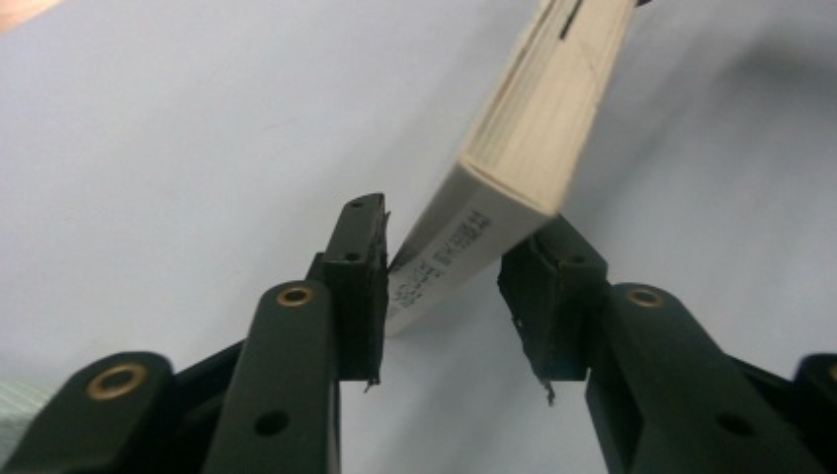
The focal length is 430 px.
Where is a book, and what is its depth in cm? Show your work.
Pixel: (498, 196)
Edge pixels: (464, 140), (561, 196)
Size in the image = √((561 - 464)² + (196 - 140)²) = 112 px
Real size ≈ 1.9 cm
Distance = focal length × real size / size in the image = 430 × 1.9 / 112 = 7.3 cm
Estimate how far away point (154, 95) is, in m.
0.245
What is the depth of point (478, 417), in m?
0.162
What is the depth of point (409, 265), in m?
0.101
